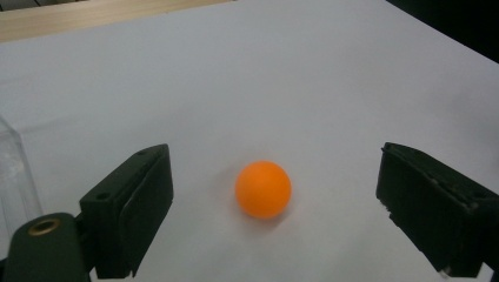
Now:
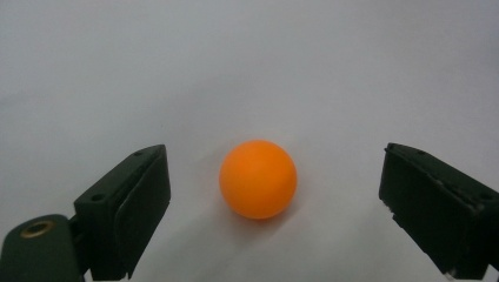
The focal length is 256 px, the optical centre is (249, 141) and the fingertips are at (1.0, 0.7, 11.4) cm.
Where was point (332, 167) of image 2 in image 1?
[317, 181]
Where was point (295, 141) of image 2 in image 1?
[290, 161]
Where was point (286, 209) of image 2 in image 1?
[282, 212]
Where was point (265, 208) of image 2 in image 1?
[268, 209]
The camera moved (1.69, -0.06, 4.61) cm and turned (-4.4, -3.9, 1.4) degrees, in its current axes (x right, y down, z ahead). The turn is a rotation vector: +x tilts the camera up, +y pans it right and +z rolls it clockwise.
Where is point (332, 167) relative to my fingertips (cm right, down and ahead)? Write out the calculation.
In image 1: (317, 181)
Lens distortion: small
With the camera's turn undone = (317, 181) rotated by (4.4, 3.9, -1.4) degrees = (336, 160)
Disparity in y = 160 - 167 = -7 px, too small to triangulate
Depth by eye: about 16.3 cm
Right of the camera = (x - centre x) * depth / focal length = (332 - 249) * 16.3 / 256 = 5.3 cm
Down from the camera = (y - centre y) * depth / focal length = (167 - 141) * 16.3 / 256 = 1.7 cm
Offset = (right, down, depth) - fingertips = (5.3, 1.7, 16.3) - (1.0, 0.7, 11.4) = (4.3, 1.0, 4.9) cm
Between the fingers? no
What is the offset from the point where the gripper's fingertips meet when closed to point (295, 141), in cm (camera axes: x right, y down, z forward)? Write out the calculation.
In image 1: (290, 161)
Lens distortion: small, but the shift is too small to rely on once the turn is undone
Depth by eye: about 17.1 cm
Right of the camera = (x - centre x) * depth / focal length = (295 - 249) * 17.1 / 256 = 3.1 cm
Down from the camera = (y - centre y) * depth / focal length = (141 - 141) * 17.1 / 256 = 0.0 cm
Offset = (right, down, depth) - fingertips = (3.1, 0.0, 17.1) - (1.0, 0.7, 11.4) = (2.1, -0.7, 5.7) cm
Between the fingers? no
